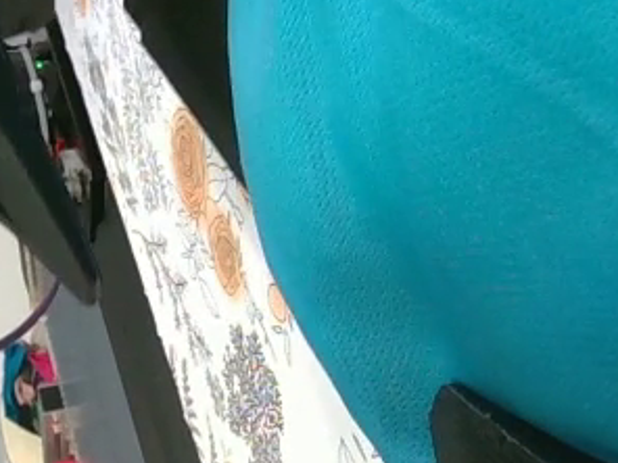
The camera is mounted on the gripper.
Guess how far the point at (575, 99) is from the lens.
about 0.102 m
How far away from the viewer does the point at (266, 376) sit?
about 0.254 m
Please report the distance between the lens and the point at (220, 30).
about 0.190 m
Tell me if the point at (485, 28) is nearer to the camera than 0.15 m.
yep
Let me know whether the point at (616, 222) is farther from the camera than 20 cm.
nope
